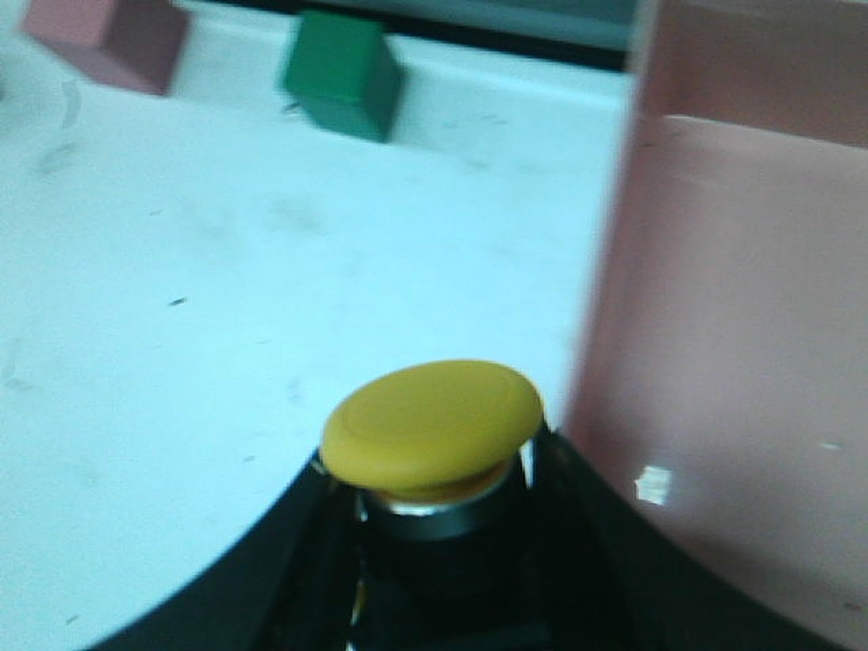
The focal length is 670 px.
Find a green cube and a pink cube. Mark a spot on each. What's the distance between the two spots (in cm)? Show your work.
Green cube: at (345, 77), depth ≈ 34.9 cm
Pink cube: at (122, 41), depth ≈ 38.5 cm
Offset across the image ≈ 13.5 cm
Depth offset = 38.5 - 34.9 = 3.6 cm
Straight-line distance = √(offset across the image² + depth offset²) = √(13.5² + 3.6²) = 14.0 cm
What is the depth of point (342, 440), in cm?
10.1
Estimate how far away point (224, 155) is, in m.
0.41
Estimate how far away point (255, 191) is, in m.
0.40
